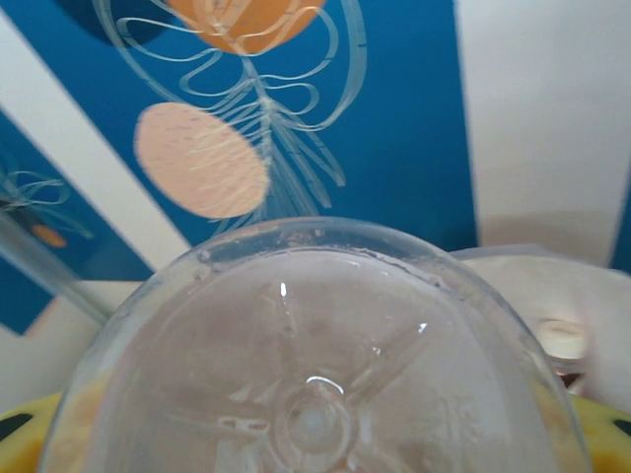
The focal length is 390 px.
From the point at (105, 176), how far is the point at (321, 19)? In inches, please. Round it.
15 inches or so.
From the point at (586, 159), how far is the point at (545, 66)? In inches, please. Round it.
4 inches or so.
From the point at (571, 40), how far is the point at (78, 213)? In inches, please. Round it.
26 inches or so.
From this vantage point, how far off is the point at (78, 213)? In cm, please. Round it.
Around 62 centimeters.
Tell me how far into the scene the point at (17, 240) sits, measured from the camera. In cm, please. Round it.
72 centimeters or so.
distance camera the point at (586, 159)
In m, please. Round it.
Around 0.33 meters.
